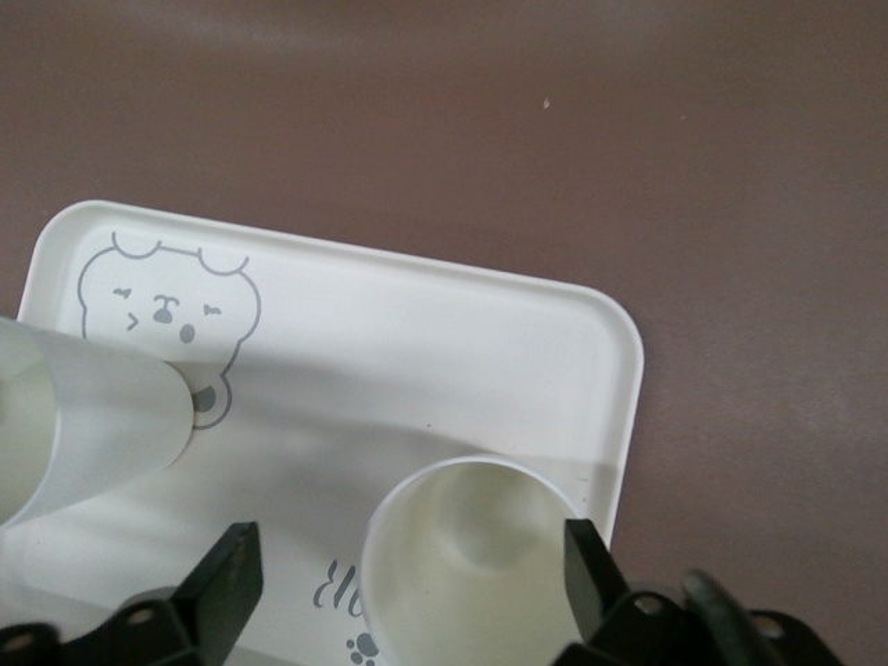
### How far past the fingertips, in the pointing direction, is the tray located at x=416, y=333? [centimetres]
9.6

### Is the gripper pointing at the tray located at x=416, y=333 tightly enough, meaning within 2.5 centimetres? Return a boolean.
false

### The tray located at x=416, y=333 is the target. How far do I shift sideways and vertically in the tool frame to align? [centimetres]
0.3 left, 5.0 up

